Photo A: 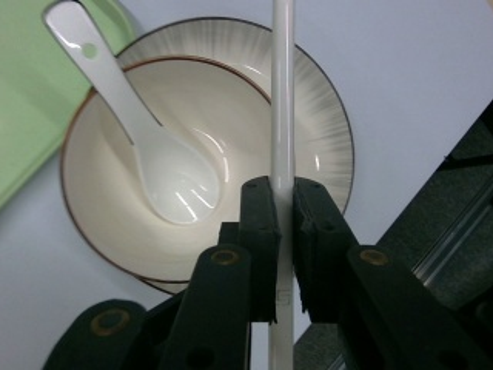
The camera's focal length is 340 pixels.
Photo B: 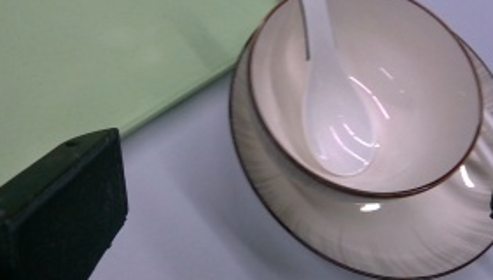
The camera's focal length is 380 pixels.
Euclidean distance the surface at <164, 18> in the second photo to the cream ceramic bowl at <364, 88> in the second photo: 13.8 centimetres
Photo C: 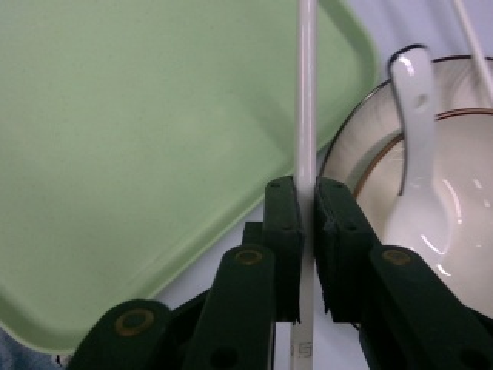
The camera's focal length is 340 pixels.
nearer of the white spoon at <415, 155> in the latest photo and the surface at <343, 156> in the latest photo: the white spoon at <415, 155> in the latest photo
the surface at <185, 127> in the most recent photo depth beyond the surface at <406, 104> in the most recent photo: 7.9 centimetres
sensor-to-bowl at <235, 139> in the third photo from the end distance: 21.7 centimetres
